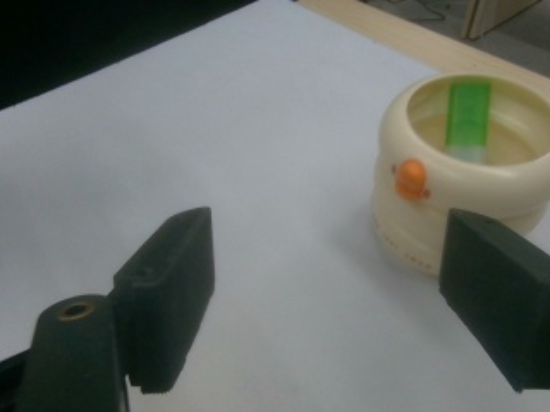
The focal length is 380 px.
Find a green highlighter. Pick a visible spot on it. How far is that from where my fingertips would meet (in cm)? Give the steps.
Where the fingertips would meet: pixel (322, 227), depth ≈ 11.2 cm
Green highlighter: pixel (466, 126), depth ≈ 23.2 cm
Ahead = object depth - fingertip depth = 23.2 - 11.2 = 12.0 cm
Right of the fingertips ≈ 9.9 cm
Down from the fingertips ≈ -5.6 cm
Straight-line distance = √(ahead² + right² + down²) = √(12.0² + 9.9² + (-5.6)²) = 16.5 cm
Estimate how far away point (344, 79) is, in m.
0.397
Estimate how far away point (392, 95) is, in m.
0.374
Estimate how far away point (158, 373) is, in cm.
6.8
